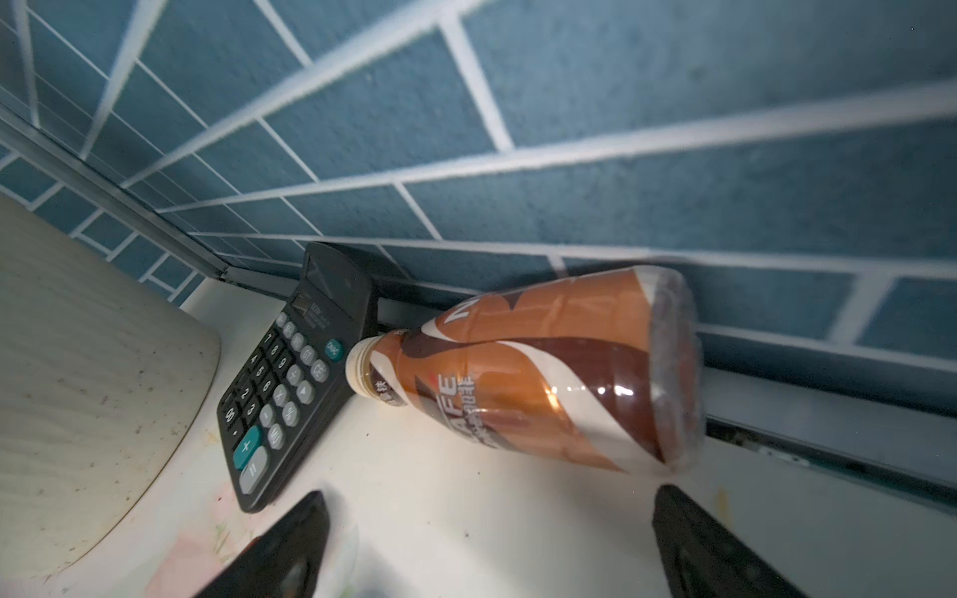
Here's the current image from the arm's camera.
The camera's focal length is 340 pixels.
> If every pixel's y were replaced by height minus y, which side would the black calculator land on, right or left?
Left
> Compared with the left side of the image, does the right side show less or more of the black calculator?
Less
> Flicking between left and right images of a stereo camera here, which would appear to jump less: the black calculator or the brown bottle seen at 559,368?
The black calculator
> Does the brown bottle seen at 559,368 fail to be farther from the camera than the black calculator?
Yes
